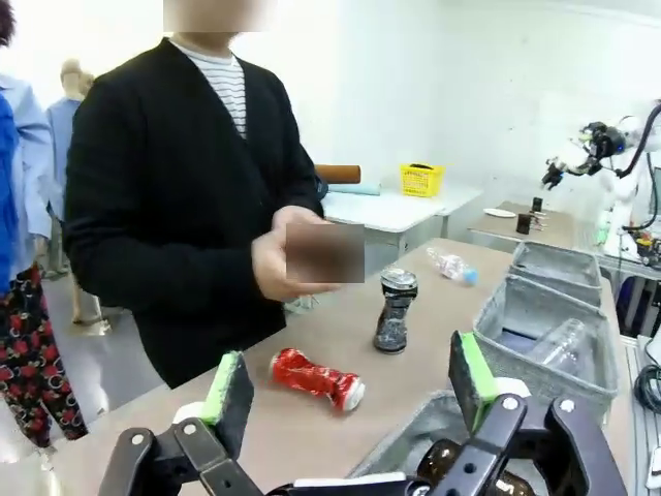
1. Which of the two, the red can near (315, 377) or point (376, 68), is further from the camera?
point (376, 68)
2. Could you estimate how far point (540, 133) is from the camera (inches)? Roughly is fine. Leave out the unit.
99
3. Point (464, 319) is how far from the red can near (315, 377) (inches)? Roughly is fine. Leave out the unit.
14
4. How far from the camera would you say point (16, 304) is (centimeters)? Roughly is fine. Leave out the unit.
78
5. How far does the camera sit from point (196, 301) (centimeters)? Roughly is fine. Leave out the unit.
48
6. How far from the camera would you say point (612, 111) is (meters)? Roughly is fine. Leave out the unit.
2.14
